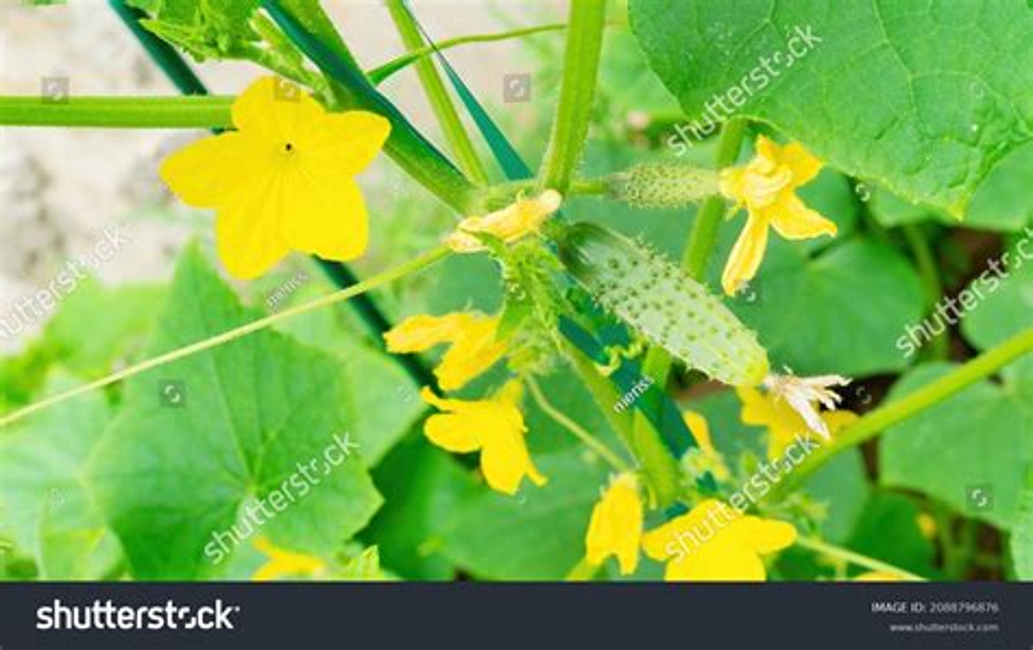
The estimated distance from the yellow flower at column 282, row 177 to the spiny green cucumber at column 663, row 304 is 10.4 centimetres.
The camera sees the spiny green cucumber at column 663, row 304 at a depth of 60.8 centimetres.
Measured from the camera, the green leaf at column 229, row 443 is 82.8 centimetres away.
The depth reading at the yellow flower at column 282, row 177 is 60.3 centimetres.
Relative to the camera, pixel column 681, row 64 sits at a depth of 58.6 centimetres.
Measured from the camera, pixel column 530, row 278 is 62.0 centimetres away.
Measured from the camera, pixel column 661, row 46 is 58.6 centimetres away.
